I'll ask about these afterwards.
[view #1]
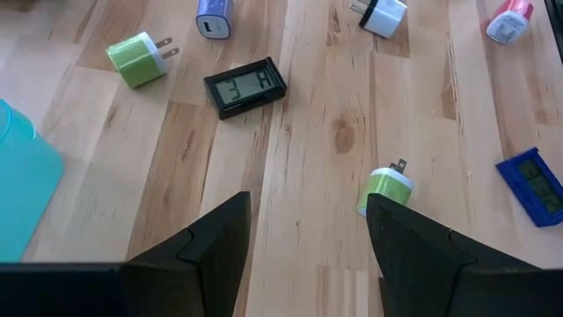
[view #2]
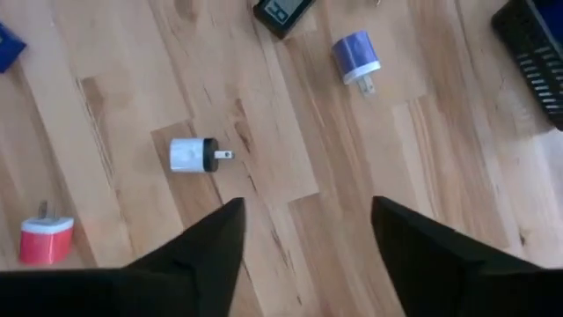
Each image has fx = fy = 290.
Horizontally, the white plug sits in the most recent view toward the left.
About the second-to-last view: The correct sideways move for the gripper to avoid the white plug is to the left.
